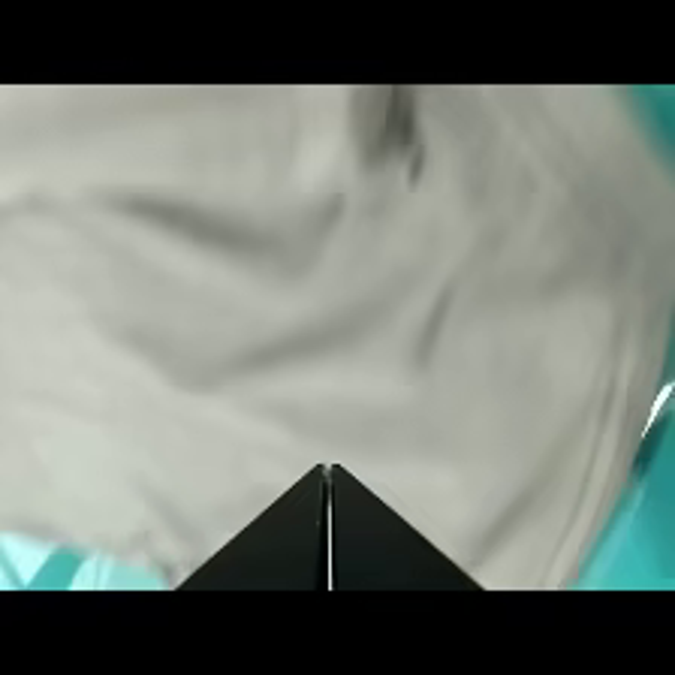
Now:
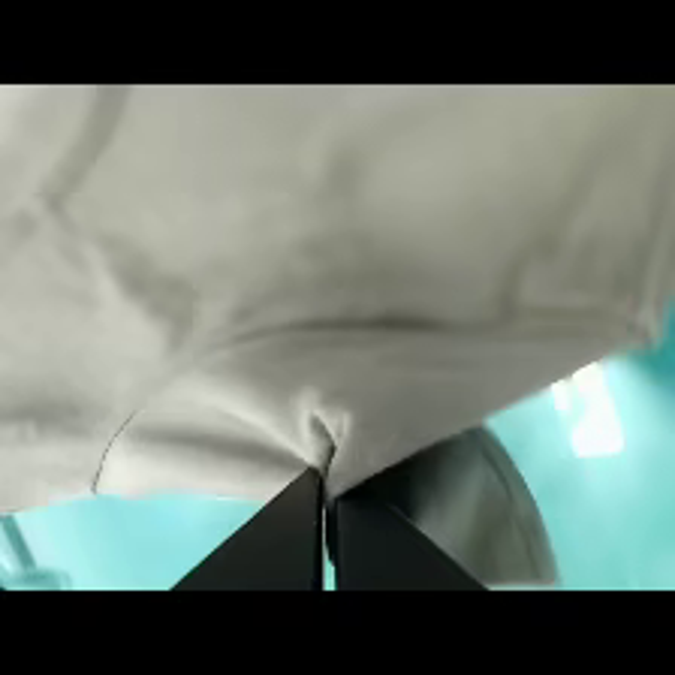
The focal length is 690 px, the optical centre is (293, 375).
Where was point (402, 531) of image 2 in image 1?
on the gripper
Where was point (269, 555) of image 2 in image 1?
on the gripper
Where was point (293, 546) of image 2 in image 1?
on the gripper
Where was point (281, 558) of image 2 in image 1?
on the gripper
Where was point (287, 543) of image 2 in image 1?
on the gripper
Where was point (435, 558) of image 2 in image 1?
on the gripper
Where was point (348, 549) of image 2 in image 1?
on the gripper
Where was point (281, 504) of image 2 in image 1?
on the gripper
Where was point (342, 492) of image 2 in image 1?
on the gripper
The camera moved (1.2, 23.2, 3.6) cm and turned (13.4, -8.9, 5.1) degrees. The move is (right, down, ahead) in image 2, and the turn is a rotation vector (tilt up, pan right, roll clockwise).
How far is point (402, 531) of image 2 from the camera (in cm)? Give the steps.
Match in image 1: it moves with the camera, so can't triangulate
Estimated depth ≈ 12.5 cm
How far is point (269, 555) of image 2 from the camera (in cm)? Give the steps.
Match in image 1: it moves with the camera, so can't triangulate
Estimated depth ≈ 11.6 cm
